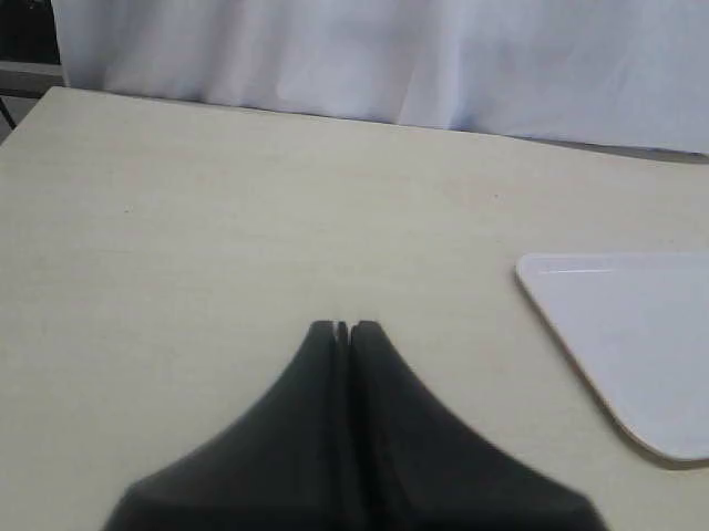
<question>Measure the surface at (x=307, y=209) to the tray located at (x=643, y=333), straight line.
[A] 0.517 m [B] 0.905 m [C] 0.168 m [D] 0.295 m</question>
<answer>[D] 0.295 m</answer>
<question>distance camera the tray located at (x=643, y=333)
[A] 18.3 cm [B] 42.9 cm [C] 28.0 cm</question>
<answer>[B] 42.9 cm</answer>
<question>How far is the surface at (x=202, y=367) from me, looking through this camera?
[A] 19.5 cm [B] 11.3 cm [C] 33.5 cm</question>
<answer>[C] 33.5 cm</answer>
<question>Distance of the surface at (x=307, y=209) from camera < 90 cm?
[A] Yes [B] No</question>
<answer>[A] Yes</answer>
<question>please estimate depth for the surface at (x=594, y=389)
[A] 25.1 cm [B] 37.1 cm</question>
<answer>[B] 37.1 cm</answer>
